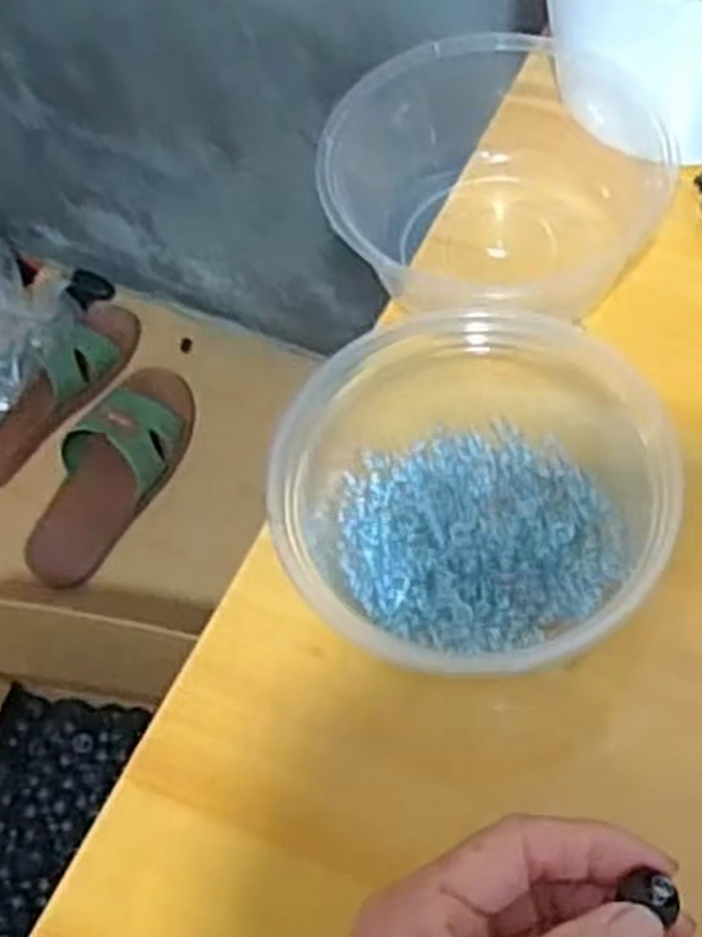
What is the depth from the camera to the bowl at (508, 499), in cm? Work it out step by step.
Edges: (267, 493), (684, 493)
Actual size across the line of sight ~ 15.1 cm
Size in pixels = 684 - 267 = 417 px
Focal length ~ 1070 px
Depth = focal length * actual size / size in pixels = 1070 * 15.1 / 417 = 38.7 cm
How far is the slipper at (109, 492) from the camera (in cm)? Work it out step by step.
Edges: (182, 378), (27, 571)
Actual size across the line of sight ~ 22.6 cm
Size in pixels = sqrt((182 - 27)**2 + (571 - 378)**2) = 248 px
Depth = focal length * actual size / size in pixels = 1070 * 22.6 / 248 = 97.5 cm
